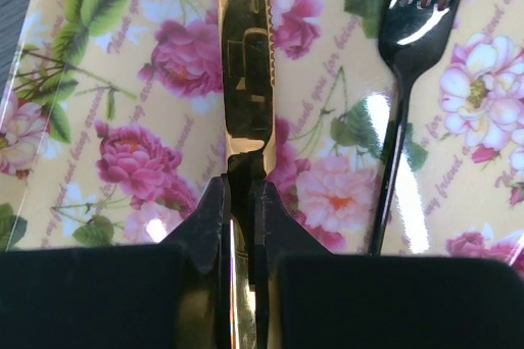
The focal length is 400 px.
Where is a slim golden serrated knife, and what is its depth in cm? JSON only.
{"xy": [245, 20], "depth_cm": 13.4}
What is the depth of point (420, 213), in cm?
15.3
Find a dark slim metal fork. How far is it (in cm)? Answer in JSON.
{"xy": [422, 6], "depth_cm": 13.4}
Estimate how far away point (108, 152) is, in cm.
15.9
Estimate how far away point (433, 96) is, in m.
0.14
